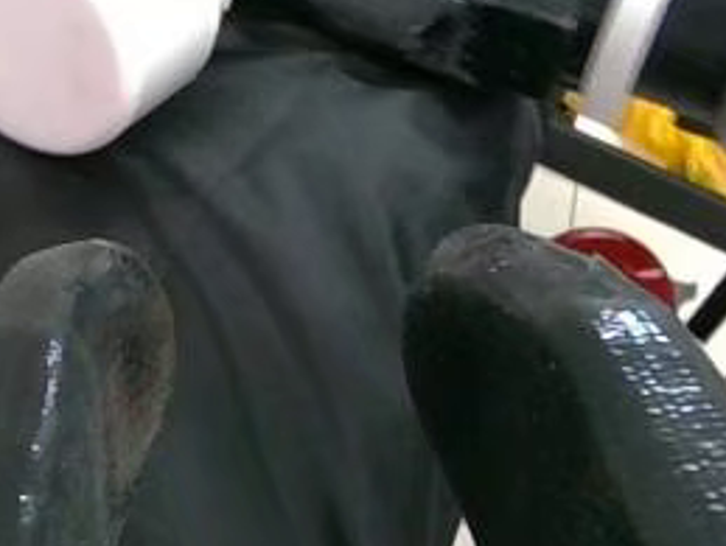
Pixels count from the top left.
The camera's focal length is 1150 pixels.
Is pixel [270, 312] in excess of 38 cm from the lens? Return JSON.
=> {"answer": false}
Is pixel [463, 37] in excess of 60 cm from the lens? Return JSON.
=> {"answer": false}
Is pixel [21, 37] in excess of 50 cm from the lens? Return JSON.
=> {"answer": false}
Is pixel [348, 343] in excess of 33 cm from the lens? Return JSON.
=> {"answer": false}
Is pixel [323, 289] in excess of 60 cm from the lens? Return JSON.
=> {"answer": false}
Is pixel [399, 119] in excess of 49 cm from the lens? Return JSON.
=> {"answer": false}
